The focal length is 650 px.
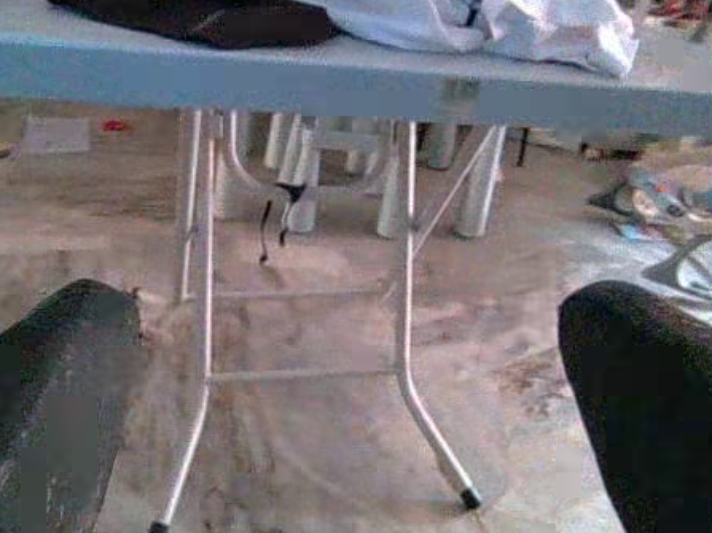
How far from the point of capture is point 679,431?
0.077m

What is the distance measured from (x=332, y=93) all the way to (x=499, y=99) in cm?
13.0

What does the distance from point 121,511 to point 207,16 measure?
0.752m

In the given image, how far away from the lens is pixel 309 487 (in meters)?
1.016

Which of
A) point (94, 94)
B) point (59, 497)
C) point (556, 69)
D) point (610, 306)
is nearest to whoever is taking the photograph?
point (59, 497)

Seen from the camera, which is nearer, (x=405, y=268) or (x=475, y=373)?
(x=405, y=268)

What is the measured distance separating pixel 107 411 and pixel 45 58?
1.280ft

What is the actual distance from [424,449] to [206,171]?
59.6cm

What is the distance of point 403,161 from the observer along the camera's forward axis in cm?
101.4

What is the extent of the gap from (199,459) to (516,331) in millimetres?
739

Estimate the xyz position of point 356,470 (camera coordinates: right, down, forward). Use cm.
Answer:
(-0.1, 33.1, 105.9)

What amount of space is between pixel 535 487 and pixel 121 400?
1107mm

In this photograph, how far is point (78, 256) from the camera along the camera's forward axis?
4.608 feet

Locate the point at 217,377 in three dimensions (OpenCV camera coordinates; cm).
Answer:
(-21.2, 17.0, 97.9)

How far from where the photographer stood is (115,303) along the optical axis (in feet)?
0.298

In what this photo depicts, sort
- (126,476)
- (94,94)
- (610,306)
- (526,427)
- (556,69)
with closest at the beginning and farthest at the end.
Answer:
(610,306) → (94,94) → (556,69) → (126,476) → (526,427)

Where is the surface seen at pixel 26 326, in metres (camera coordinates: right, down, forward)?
(-0.040, 0.007, 0.076)

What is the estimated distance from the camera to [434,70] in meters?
0.471

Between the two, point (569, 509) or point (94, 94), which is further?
point (569, 509)

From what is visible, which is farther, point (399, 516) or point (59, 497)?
point (399, 516)

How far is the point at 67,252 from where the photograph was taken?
141.4 centimetres

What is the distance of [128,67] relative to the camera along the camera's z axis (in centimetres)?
41.9

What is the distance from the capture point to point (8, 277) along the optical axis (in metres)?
1.309
